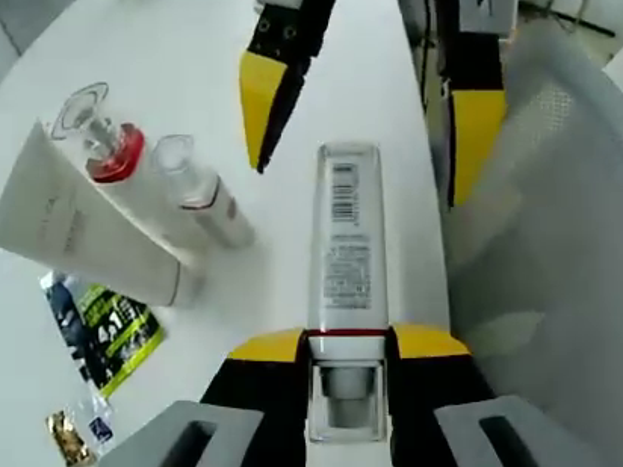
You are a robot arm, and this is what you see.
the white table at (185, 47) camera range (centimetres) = 41.1
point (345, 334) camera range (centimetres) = 10.5
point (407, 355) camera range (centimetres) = 8.9
